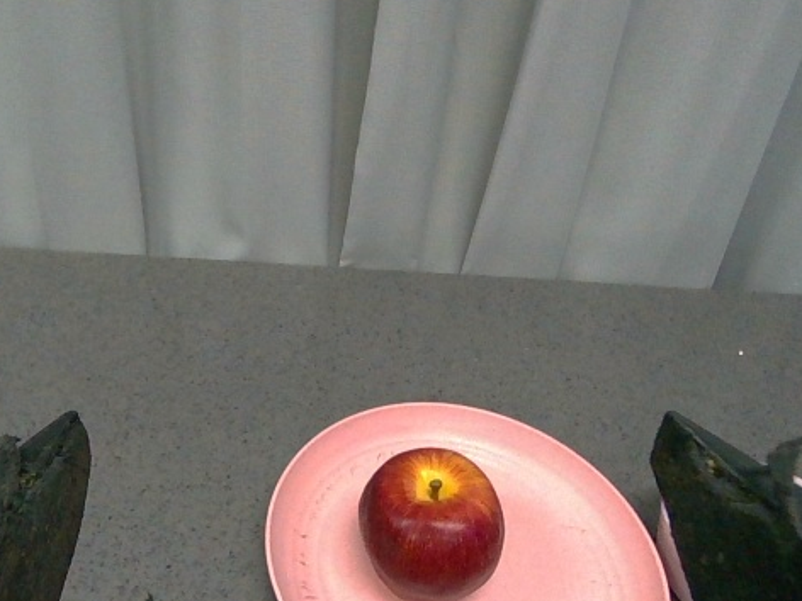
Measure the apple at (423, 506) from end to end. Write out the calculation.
Actual span ≈ 8.0 cm
Edges: (399, 453), (465, 595)
Apparent span = sqrt((465 - 399)^2 + (595 - 453)^2) = 157 px
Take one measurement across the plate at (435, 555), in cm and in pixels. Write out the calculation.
Actual span ≈ 22.5 cm
Edges: (267, 555), (656, 555)
Apparent span = 656 - 267 = 389 px
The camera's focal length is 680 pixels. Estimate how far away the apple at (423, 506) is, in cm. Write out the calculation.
Depth = focal length * actual span / apparent span = 680 * 8.0 / 157 = 34.6 cm
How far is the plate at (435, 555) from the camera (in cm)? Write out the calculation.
Depth = focal length * actual span / apparent span = 680 * 22.5 / 389 = 39.3 cm
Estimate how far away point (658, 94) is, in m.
0.60
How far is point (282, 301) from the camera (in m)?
0.65
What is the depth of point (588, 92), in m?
0.59
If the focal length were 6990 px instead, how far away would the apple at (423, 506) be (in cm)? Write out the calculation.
Depth = focal length * actual span / apparent span = 6990 * 8.0 / 157 = 356.2 cm
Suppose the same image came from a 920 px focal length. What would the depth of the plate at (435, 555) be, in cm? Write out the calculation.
Depth = focal length * actual span / apparent span = 920 * 22.5 / 389 = 53.2 cm
